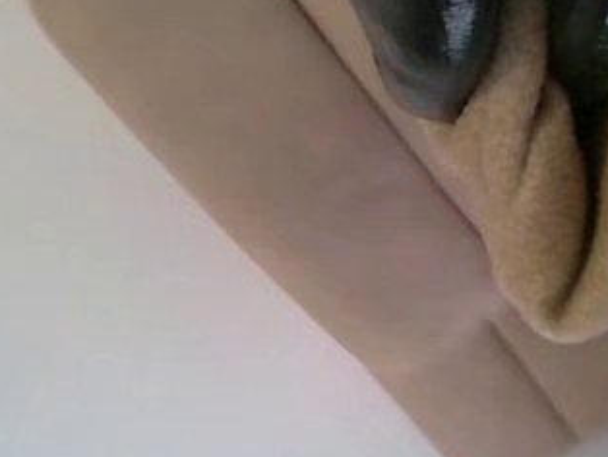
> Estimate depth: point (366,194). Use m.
0.835
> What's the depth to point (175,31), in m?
0.800
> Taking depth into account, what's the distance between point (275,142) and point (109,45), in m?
0.191
